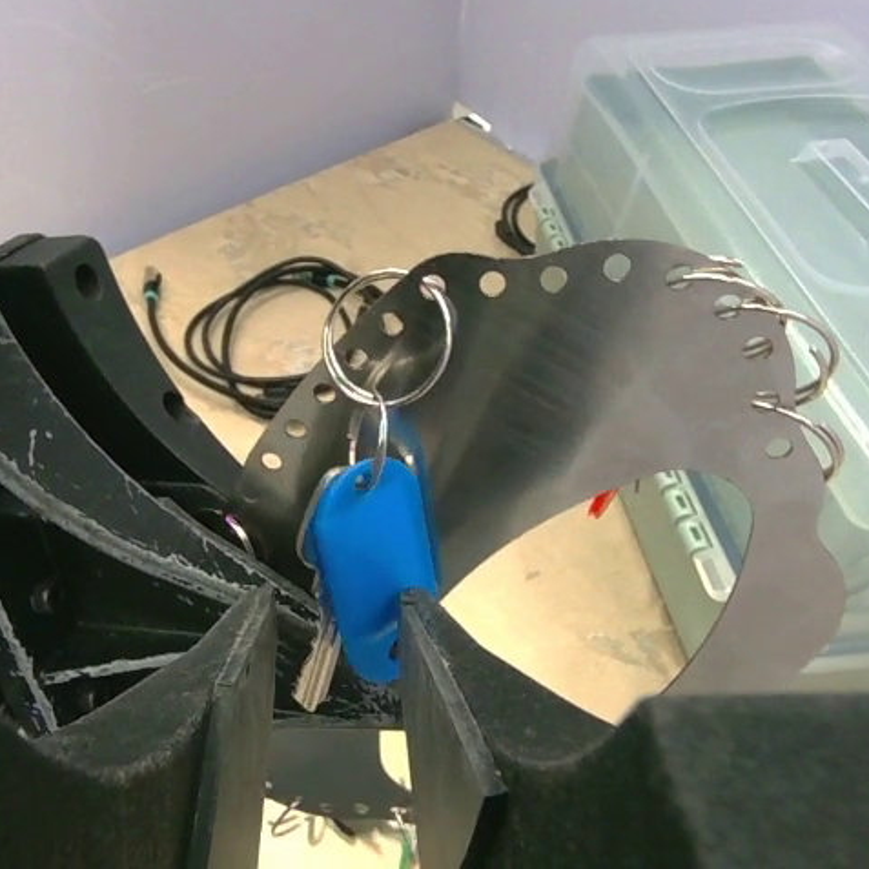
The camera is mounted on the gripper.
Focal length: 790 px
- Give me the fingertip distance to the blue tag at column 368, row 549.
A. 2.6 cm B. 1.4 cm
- B
